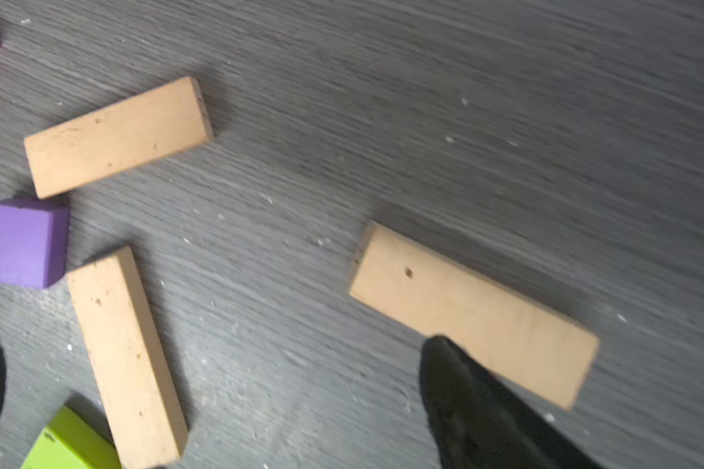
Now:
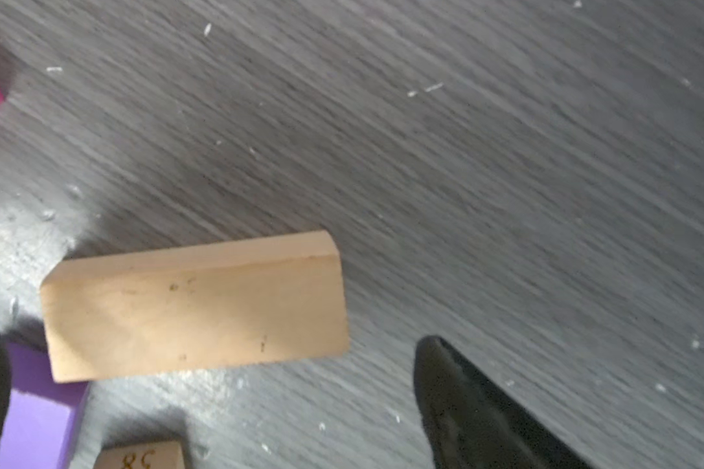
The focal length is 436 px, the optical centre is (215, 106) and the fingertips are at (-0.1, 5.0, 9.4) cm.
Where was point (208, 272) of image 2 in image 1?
[117, 108]
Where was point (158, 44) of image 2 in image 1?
out of view
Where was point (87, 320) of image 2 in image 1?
[52, 153]
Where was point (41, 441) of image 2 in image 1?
[29, 232]
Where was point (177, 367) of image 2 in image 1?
[108, 173]
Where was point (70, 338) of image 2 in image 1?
[44, 167]
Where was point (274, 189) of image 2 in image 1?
[161, 61]
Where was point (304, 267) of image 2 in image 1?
[170, 89]
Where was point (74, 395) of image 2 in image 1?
[53, 209]
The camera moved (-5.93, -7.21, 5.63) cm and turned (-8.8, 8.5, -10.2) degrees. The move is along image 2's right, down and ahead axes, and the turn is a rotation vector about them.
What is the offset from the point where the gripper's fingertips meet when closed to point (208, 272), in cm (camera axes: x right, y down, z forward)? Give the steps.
Match in image 1: (117, 108)
Lens distortion: small
Without the rotation = (117, 108) rotated by (8.8, -8.5, 10.2) degrees = (52, 15)
Shift in y = 15 − 272 = -257 px
Pixels from centre = 15 − 106 = -91 px
Depth = (focal length × move down − pixels from centre × move ahead) ÷ shift = (436 × (-7.21) − (-91) × 5.63) ÷ (-257) = (-3143.56 − (-512.33)) ÷ (-257) = -2631.23 ÷ (-257) = 10.2 cm
Right of the camera ≈ -0.2 cm
Down from the camera ≈ 3.6 cm
Offset = (right, down, depth) − fingertips = (-0.2, 3.6, 10.2) − (-0.1, 5.0, 9.4) = (-0.1, -1.4, 0.8) cm
Between the fingers? maybe
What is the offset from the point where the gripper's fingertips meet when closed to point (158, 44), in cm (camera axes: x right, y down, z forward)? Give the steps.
Match in image 1: out of view, so can't triangulate
Depth ≈ 11.5 cm
Right of the camera = (x − centre x) × depth ÷ focal length = (158 − 215) × 11.5 ÷ 436 = -1.5 cm
Down from the camera = (y − centre y) × depth ÷ focal length = (44 − 106) × 11.5 ÷ 436 = -1.6 cm
Offset = (right, down, depth) − fingertips = (-1.5, -1.6, 11.5) − (-0.1, 5.0, 9.4) = (-1.4, -6.6, 2.1) cm
Between the fingers? no
